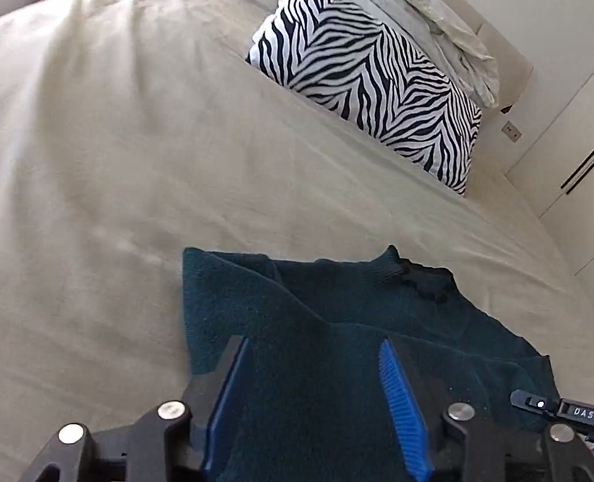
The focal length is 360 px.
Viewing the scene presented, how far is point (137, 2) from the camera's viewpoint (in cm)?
57.7

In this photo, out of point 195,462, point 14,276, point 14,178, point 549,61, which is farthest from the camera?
point 549,61

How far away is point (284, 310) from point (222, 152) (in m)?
0.189

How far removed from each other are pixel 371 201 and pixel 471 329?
0.204m

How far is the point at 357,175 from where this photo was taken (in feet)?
1.630

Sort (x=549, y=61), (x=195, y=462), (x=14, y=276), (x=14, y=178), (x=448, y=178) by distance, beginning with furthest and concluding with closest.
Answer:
1. (x=549, y=61)
2. (x=448, y=178)
3. (x=14, y=178)
4. (x=14, y=276)
5. (x=195, y=462)

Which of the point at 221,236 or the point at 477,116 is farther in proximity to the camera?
the point at 477,116

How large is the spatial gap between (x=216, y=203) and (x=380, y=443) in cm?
22.4

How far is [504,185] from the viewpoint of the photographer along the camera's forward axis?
127.1 cm

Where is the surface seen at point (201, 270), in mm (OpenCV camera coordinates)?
(-60, 18, 218)

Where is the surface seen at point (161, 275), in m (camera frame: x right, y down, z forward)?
(-0.087, 0.021, 0.215)

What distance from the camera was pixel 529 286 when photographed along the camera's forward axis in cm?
60.5

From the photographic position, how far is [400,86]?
71.3 centimetres

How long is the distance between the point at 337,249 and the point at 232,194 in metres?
0.111

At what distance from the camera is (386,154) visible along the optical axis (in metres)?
0.668

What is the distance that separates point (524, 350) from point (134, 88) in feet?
1.957

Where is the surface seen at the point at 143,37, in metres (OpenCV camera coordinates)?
(-0.249, -0.324, 0.459)

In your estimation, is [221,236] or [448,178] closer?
[221,236]

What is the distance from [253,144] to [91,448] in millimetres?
369

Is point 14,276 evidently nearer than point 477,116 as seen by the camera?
Yes

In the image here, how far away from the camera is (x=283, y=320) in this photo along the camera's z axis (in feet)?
0.763

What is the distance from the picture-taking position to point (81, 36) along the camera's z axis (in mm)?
362

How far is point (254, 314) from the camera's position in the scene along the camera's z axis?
22.2 centimetres
